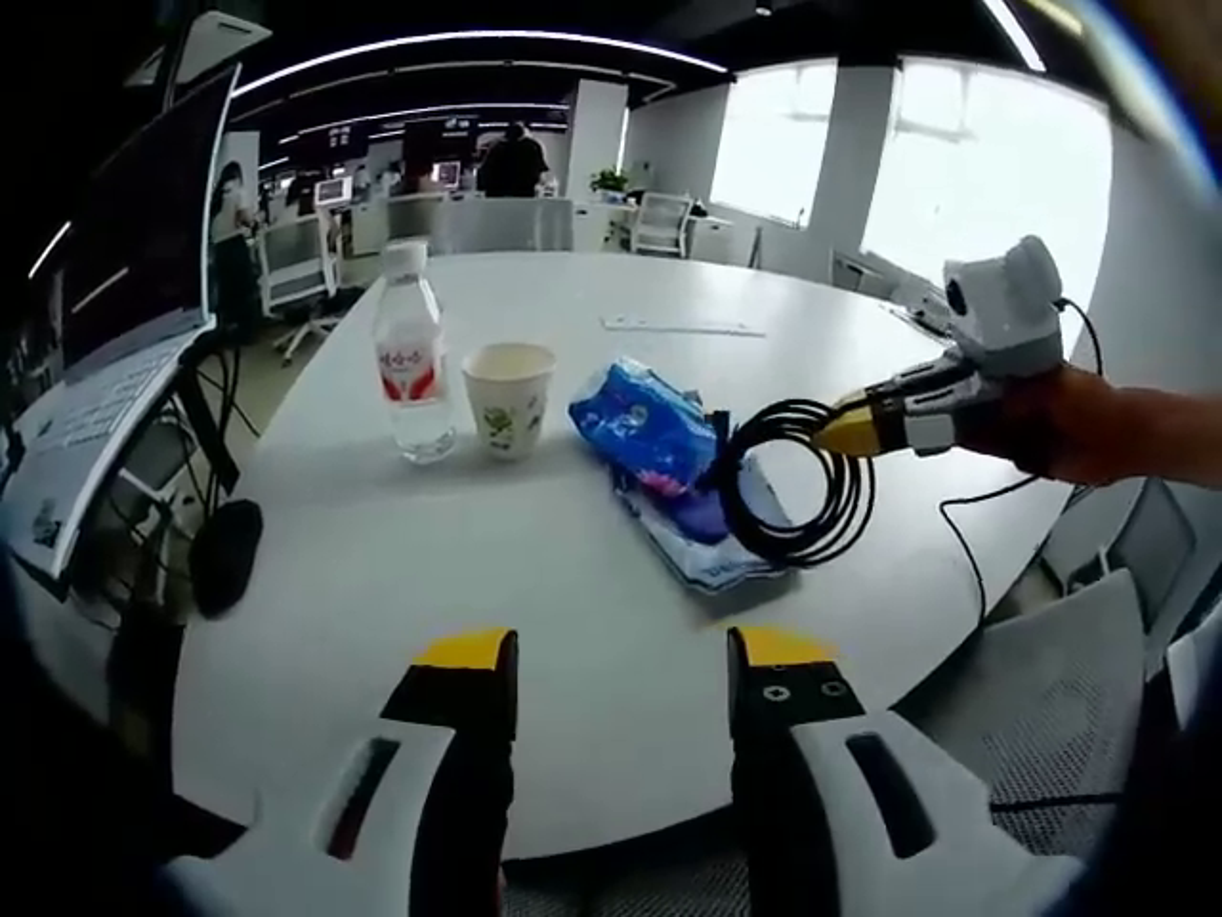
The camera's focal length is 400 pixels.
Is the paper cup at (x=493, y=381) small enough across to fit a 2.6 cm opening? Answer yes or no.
No
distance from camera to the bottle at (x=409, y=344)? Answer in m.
0.244 m
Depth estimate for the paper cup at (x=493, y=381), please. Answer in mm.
274 mm
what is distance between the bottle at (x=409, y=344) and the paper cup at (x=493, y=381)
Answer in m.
0.067 m
